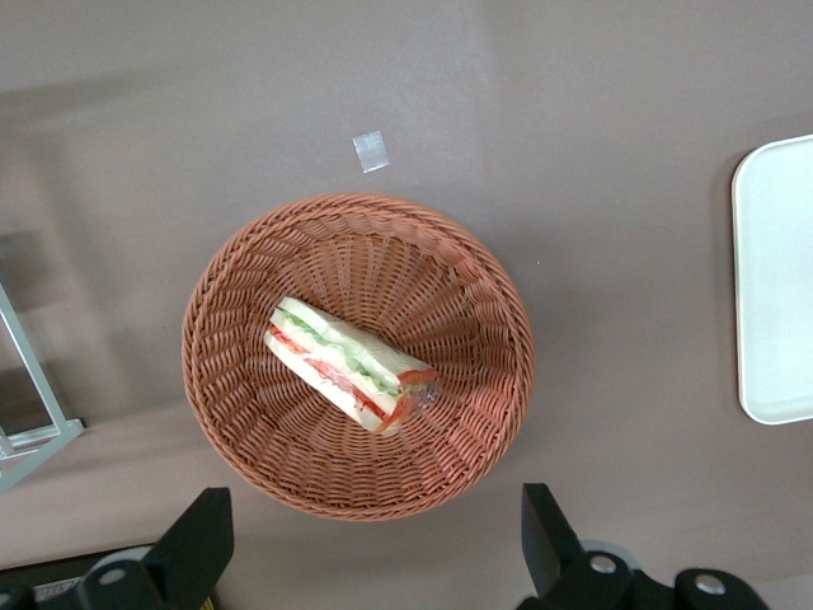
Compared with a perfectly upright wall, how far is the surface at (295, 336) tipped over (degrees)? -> 46
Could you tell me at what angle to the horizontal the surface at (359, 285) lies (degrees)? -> 2
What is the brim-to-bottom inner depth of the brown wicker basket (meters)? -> 0.05
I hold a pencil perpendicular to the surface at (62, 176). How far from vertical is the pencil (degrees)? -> 0
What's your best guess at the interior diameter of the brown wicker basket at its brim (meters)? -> 0.27
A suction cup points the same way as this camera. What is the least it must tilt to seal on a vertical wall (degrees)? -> 76
